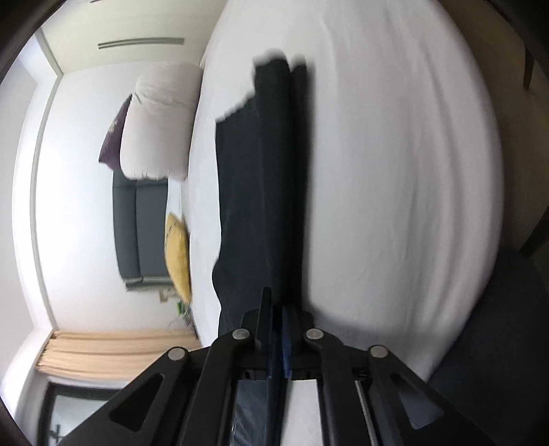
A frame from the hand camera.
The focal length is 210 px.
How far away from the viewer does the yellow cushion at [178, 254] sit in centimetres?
97.7cm.
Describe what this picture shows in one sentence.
A sideways view of a bedroom shows dark fabric lying on a white bed, with cushions by a dark grey headboard and black gripper fingers in the foreground.
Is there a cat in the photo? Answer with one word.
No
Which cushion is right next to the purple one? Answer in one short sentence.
The white cushion is right next to the purple one.
